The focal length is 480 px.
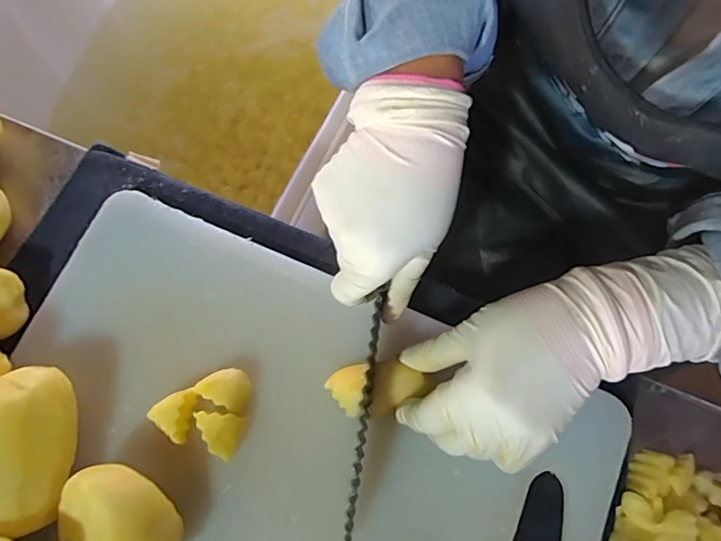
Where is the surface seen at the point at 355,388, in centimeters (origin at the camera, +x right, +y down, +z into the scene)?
(-0.3, 7.3, 30.0)

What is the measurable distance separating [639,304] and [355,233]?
147 millimetres

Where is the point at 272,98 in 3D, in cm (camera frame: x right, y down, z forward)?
(-17.7, -34.4, 96.1)

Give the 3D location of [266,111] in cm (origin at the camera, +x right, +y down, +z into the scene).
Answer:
(-18.9, -31.7, 95.9)

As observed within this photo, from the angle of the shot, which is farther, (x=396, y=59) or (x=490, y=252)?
(x=490, y=252)

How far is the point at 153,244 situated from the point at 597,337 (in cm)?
28.5

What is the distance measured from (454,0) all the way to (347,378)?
0.222 metres

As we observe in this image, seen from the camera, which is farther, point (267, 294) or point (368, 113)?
point (267, 294)

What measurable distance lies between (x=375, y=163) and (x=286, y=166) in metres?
0.729

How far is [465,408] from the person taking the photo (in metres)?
0.250

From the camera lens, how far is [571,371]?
0.243 m

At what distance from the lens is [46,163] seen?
377 millimetres

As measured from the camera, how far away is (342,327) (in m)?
0.332

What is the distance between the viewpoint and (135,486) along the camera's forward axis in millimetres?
266

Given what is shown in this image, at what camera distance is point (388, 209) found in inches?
10.09

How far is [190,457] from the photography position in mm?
305

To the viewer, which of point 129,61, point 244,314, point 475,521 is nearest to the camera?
point 475,521

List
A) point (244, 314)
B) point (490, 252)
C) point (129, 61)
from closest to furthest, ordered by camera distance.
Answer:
point (244, 314)
point (490, 252)
point (129, 61)

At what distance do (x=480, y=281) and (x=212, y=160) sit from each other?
0.703 metres

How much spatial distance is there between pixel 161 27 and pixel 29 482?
934 millimetres

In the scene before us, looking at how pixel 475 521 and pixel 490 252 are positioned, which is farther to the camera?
pixel 490 252

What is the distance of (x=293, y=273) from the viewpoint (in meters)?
0.341

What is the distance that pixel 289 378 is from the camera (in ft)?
1.052
